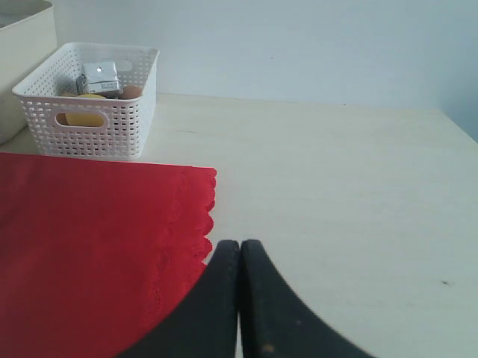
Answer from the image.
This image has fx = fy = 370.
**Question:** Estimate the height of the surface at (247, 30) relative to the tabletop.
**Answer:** 4.8 inches

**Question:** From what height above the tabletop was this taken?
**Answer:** 10.8 inches

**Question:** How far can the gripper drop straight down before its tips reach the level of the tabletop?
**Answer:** 7.1 inches

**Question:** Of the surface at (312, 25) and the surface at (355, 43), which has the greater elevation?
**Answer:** the surface at (312, 25)

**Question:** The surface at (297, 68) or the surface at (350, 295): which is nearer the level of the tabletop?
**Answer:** the surface at (350, 295)

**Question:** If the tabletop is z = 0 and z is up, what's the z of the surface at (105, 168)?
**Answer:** 0.6 inches

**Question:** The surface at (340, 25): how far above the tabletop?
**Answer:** 5.6 inches

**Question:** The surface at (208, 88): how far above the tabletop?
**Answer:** 0.6 inches

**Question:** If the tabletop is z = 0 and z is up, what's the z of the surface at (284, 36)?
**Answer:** 4.6 inches

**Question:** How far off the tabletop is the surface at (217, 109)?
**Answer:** 0.0 inches

